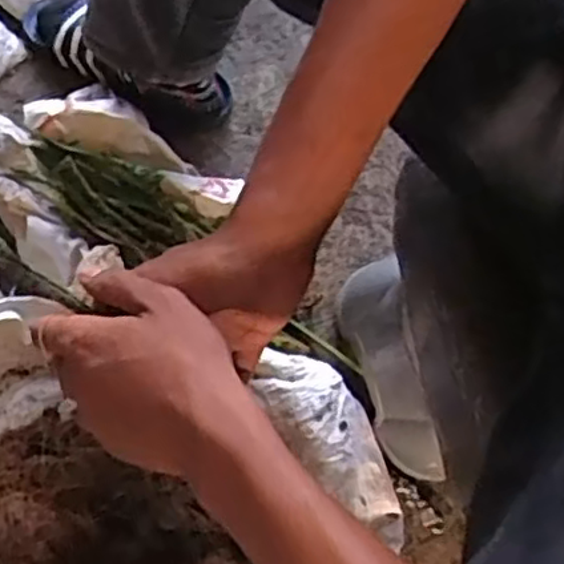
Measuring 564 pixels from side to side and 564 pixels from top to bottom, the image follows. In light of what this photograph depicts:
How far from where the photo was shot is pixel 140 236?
79.8cm

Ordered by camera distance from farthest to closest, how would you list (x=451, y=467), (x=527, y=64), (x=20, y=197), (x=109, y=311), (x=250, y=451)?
(x=20, y=197) > (x=451, y=467) > (x=527, y=64) > (x=109, y=311) > (x=250, y=451)

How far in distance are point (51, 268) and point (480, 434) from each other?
16.31 inches

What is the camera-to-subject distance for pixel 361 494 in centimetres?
77.0

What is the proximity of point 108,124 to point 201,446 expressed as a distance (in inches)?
21.52

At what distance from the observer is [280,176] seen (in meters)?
0.419

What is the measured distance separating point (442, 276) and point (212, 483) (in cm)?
32.9

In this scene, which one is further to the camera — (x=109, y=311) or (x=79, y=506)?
(x=79, y=506)

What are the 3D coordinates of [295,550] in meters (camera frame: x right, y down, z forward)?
(0.005, 0.104, 0.329)

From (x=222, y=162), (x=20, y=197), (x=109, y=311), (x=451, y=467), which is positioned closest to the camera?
(x=109, y=311)

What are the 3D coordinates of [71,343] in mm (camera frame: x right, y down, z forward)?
(-105, 31, 399)

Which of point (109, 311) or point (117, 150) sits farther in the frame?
point (117, 150)

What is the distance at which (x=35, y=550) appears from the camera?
667mm

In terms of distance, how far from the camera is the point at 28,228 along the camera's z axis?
76.8cm

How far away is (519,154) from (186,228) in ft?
1.216

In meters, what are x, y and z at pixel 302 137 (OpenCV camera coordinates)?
(0.011, -0.075, 0.415)

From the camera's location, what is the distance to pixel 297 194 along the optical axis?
16.59 inches

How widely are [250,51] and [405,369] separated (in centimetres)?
42.2

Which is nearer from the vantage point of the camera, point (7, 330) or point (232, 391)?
point (232, 391)

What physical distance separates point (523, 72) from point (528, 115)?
3.2 cm

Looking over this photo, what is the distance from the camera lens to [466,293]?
24.19 inches

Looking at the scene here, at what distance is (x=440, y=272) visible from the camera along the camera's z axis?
2.067 feet

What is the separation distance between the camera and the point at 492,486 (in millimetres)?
515
